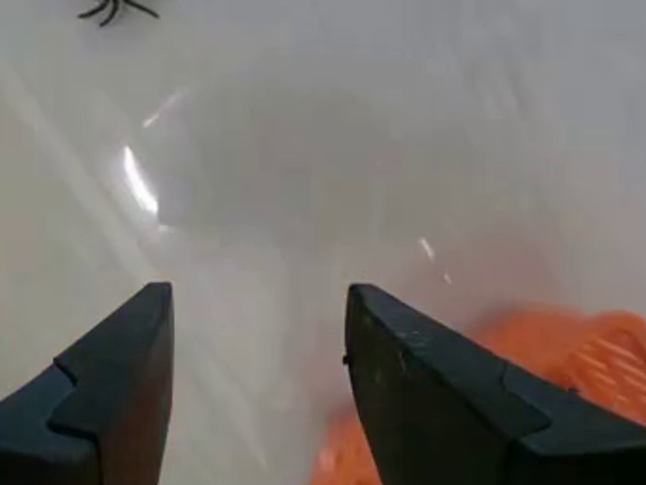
1. How much distance separates the camera from the surface at (614, 349)? A rough figure will do. Use a full sentence.
The surface at (614, 349) sits 193 millimeters from the camera.
2. How much distance separates the camera from the surface at (146, 359)? A rough figure will do. Use a full sentence.
The surface at (146, 359) sits 75 millimeters from the camera.
3. How much distance separates the camera from the surface at (268, 349)? A rough figure will do. Use a full sentence.
The surface at (268, 349) sits 229 millimeters from the camera.
4. How much distance separates the camera from the surface at (343, 455)? A rough figure will do. Use a full sentence.
The surface at (343, 455) sits 196 millimeters from the camera.
